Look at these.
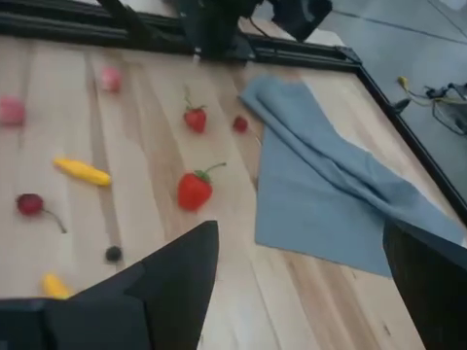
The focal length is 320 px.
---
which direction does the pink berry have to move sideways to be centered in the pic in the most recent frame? Right.
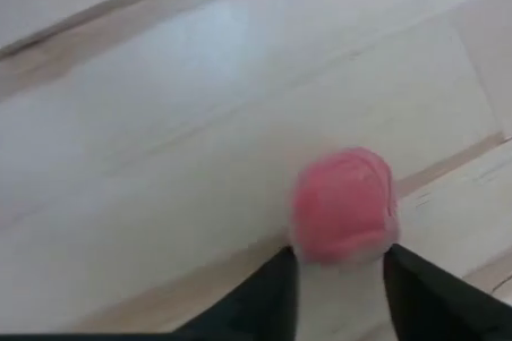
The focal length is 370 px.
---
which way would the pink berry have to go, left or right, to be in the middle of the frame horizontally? Left.
